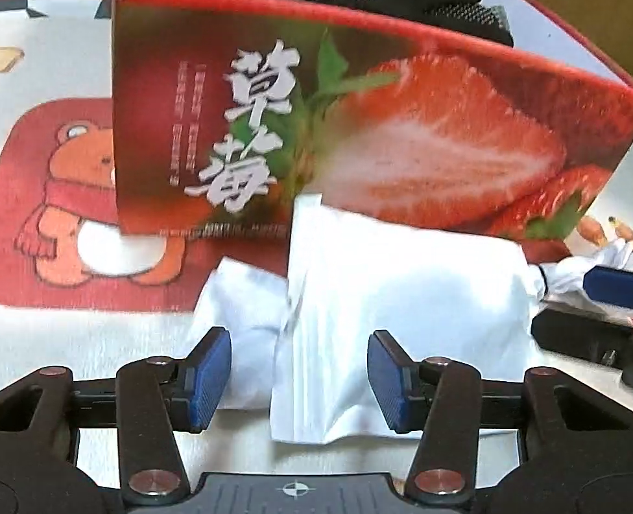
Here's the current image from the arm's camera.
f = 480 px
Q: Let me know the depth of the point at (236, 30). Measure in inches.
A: Somewhere near 6.4 in.
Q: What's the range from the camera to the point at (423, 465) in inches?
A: I'd estimate 2.6 in.
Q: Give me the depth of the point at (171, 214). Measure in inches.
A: Looks like 9.0 in.
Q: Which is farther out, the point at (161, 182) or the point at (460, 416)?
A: Probably the point at (161, 182).
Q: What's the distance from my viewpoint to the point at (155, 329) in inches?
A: Maybe 8.1 in.
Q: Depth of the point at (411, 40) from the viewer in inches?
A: Approximately 7.1 in.
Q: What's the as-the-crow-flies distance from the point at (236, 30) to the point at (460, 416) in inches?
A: Close to 5.9 in.
